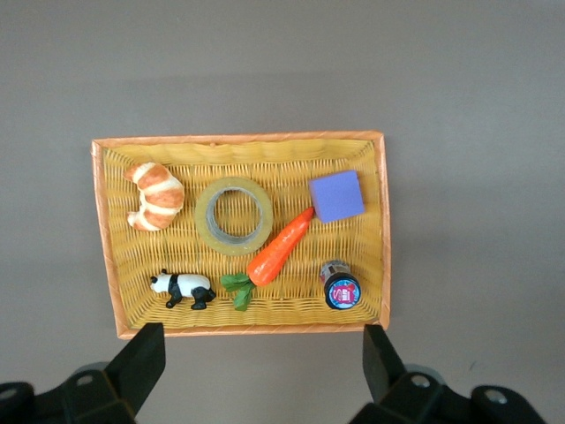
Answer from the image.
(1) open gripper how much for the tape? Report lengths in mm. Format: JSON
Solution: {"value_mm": 109}
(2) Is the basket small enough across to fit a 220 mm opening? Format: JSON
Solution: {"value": false}
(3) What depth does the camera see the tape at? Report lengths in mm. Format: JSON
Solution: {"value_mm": 489}
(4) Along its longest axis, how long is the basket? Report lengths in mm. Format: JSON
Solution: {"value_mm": 398}
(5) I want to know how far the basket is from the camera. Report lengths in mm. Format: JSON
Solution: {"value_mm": 522}
